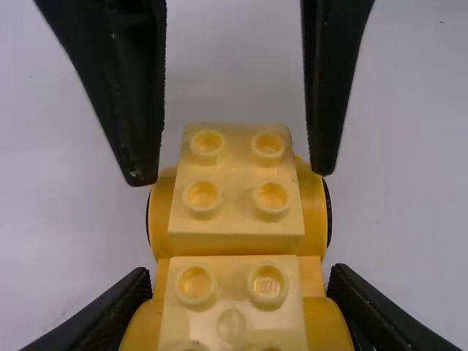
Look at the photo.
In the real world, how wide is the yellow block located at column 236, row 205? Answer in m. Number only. 0.032
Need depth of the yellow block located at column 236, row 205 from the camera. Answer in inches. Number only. 2.8
